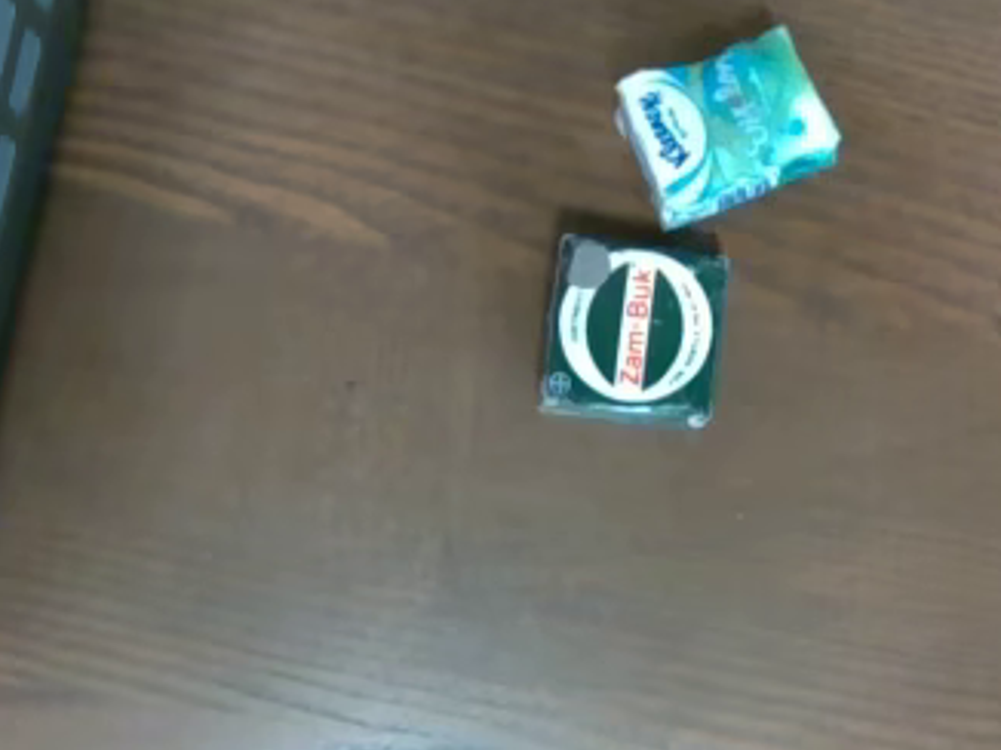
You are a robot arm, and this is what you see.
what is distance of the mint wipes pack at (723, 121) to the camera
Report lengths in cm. 36 cm
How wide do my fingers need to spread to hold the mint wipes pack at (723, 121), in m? 0.07 m
